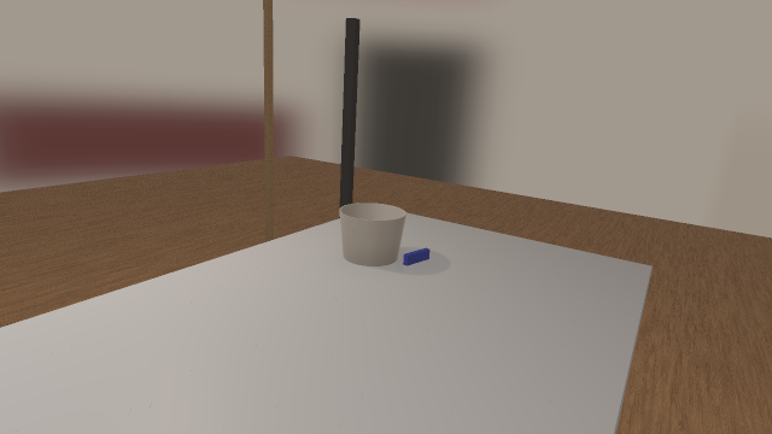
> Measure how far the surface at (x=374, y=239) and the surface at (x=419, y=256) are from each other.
110 millimetres
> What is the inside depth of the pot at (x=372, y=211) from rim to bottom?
91 millimetres
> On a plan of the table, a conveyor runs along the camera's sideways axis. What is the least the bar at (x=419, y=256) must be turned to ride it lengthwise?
44°
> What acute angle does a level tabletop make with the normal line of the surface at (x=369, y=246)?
7°
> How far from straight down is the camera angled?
74°
